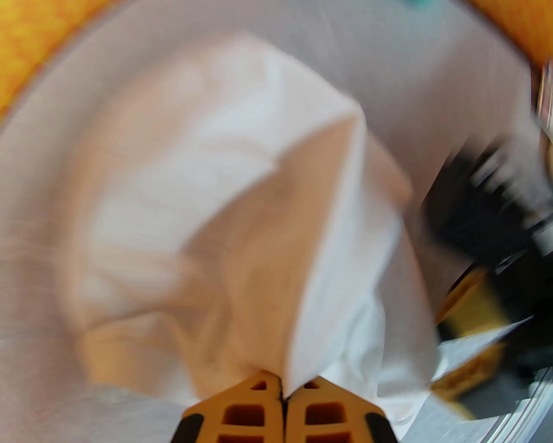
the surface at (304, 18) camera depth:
0.233 meters
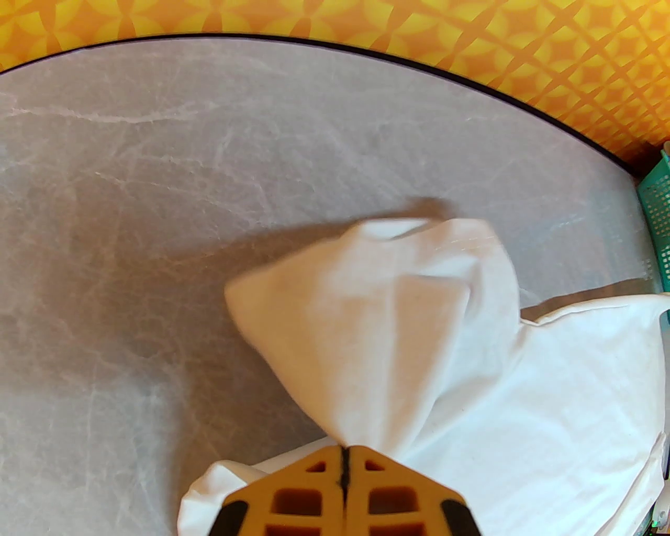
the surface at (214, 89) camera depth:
0.197 meters
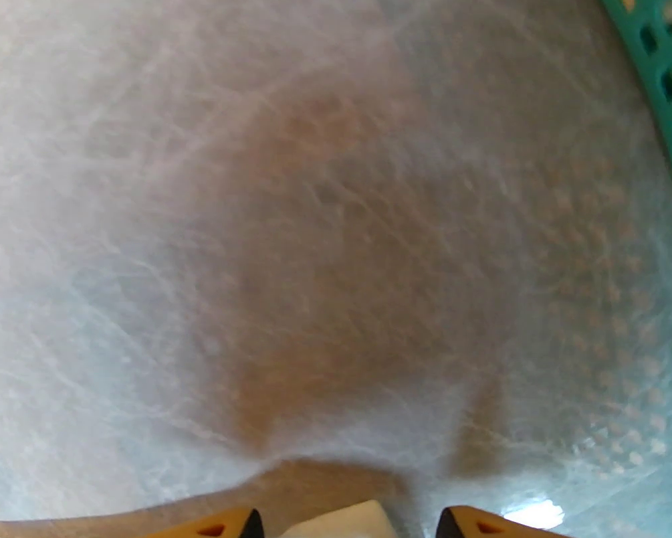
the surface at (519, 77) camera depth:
0.087 meters
